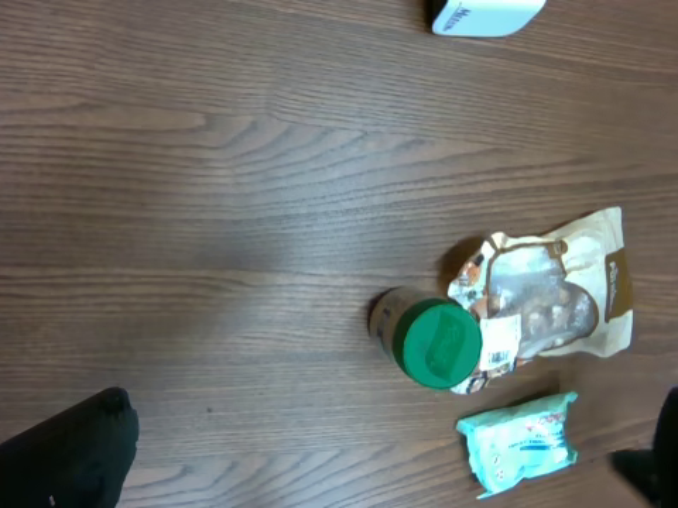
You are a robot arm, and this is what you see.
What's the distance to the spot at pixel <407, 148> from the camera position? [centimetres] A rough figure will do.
40
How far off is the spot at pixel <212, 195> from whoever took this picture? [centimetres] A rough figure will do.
37
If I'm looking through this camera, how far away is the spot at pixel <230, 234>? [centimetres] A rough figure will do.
38
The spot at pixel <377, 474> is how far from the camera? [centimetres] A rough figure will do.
42
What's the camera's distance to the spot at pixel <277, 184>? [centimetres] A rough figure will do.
38
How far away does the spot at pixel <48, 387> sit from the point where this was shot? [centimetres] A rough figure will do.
35
